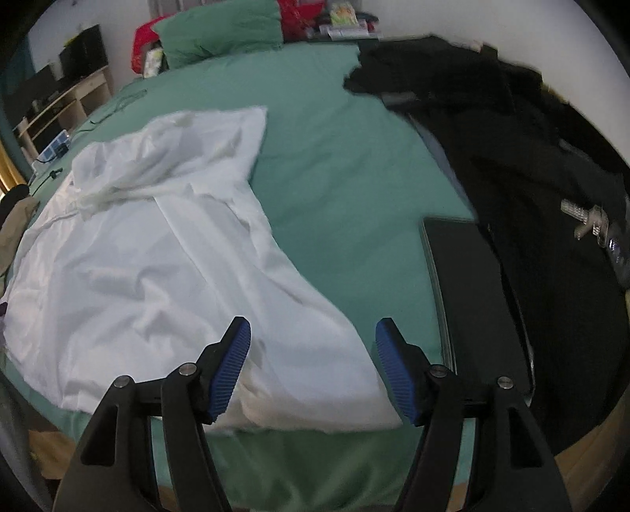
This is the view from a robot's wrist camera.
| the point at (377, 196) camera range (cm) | 20.1 |
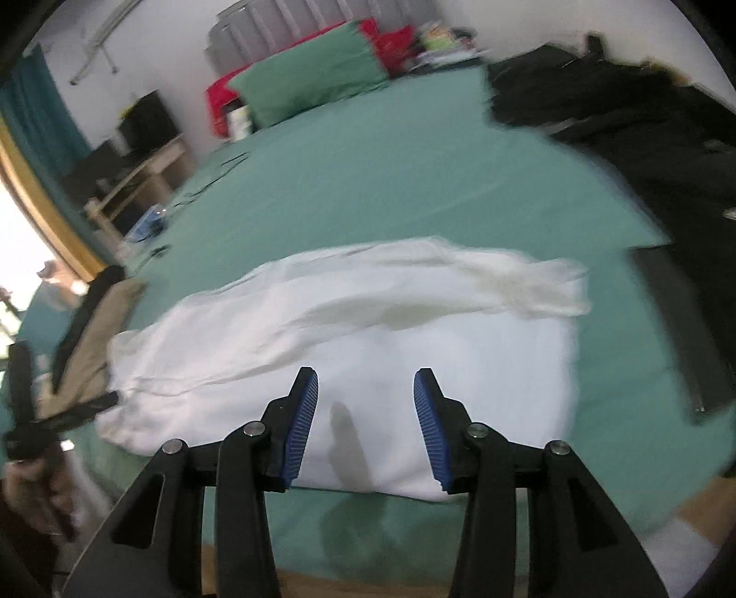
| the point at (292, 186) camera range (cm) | 46.0 |
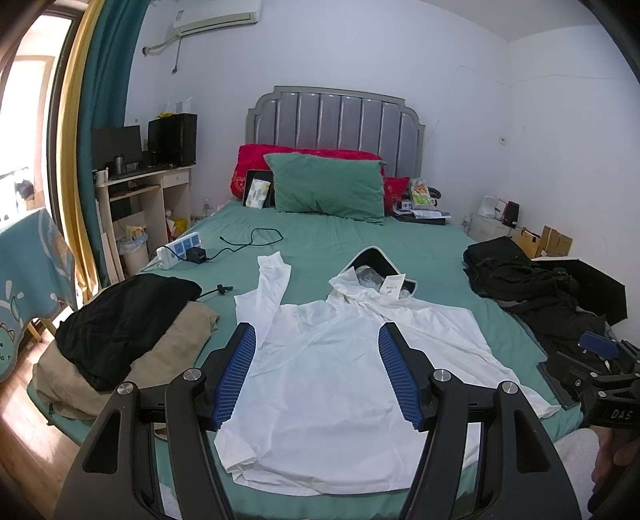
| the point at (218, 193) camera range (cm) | 198.2 |
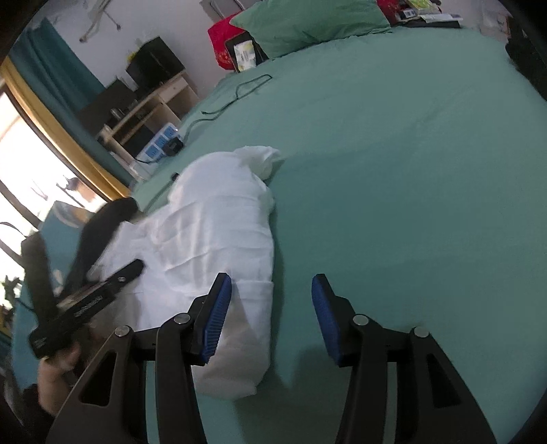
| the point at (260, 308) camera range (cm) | 12.7 |
